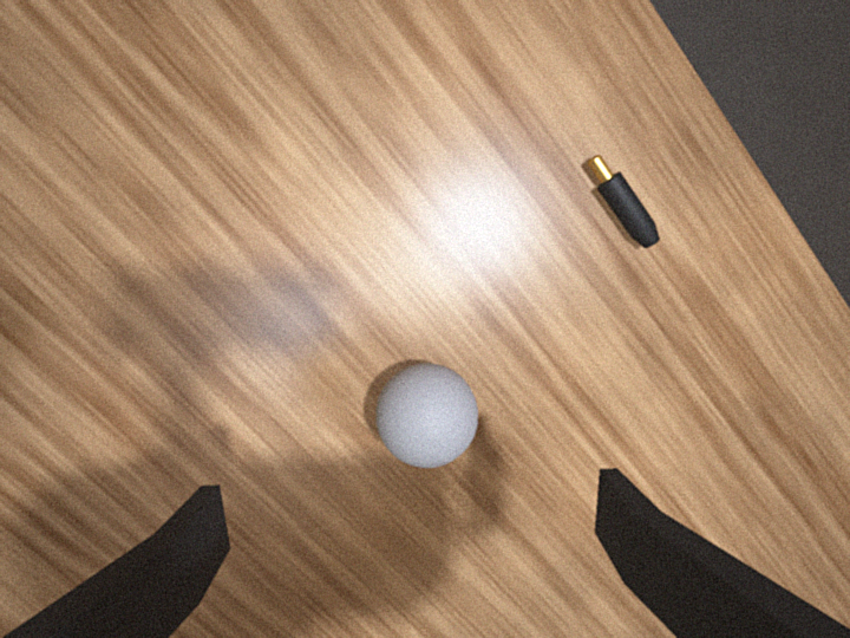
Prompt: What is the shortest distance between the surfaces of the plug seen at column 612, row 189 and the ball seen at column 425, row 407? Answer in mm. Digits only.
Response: 92

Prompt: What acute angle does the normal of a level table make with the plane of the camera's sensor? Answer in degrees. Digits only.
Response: 80

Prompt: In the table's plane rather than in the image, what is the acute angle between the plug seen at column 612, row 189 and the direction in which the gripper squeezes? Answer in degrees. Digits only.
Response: 53

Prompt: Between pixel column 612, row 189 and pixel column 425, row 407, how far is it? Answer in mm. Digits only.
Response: 112

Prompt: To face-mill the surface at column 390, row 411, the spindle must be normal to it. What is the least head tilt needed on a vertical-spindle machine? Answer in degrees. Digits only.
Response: 52

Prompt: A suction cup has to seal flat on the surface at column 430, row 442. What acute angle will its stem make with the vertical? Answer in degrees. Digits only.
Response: 8

